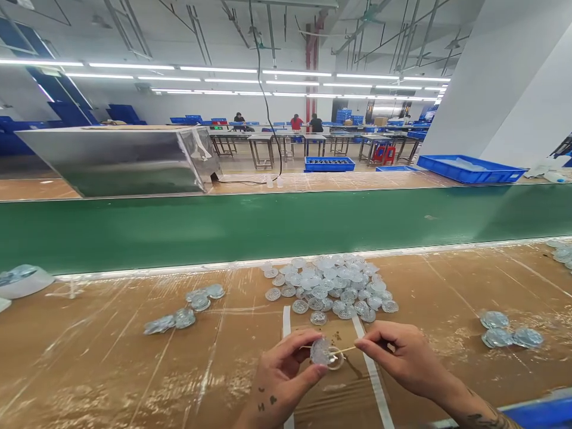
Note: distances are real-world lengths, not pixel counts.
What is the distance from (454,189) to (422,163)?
0.536 meters

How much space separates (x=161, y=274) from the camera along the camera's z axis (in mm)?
599

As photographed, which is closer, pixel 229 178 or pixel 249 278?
pixel 249 278

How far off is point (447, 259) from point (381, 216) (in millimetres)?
616

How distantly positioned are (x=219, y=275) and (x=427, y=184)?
4.505ft

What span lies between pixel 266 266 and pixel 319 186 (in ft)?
2.461

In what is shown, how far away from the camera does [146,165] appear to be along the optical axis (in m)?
0.993

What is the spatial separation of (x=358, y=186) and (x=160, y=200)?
44.30 inches

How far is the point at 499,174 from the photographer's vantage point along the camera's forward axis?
3.496 feet

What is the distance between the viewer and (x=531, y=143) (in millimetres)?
1117

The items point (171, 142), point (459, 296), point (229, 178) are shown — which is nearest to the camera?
point (459, 296)

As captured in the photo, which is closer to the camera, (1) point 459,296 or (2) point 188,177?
(1) point 459,296

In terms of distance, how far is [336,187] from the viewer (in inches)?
43.44

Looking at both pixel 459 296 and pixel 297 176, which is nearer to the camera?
pixel 459 296

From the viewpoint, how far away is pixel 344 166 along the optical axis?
86.40 inches

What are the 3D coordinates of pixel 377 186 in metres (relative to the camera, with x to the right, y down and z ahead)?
(0.564, -0.231, 1.076)

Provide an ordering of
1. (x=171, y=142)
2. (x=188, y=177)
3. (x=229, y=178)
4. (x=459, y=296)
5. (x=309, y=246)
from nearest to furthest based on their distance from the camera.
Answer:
(x=459, y=296)
(x=171, y=142)
(x=188, y=177)
(x=309, y=246)
(x=229, y=178)

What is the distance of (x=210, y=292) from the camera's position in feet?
1.601

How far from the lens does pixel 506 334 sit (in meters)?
0.294

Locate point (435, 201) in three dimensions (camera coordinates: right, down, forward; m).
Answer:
(1.009, -0.121, 1.111)

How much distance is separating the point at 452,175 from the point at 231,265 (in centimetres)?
161.4

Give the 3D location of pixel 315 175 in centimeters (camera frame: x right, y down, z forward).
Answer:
(22.0, -37.5, 133.2)

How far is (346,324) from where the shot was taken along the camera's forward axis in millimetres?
392
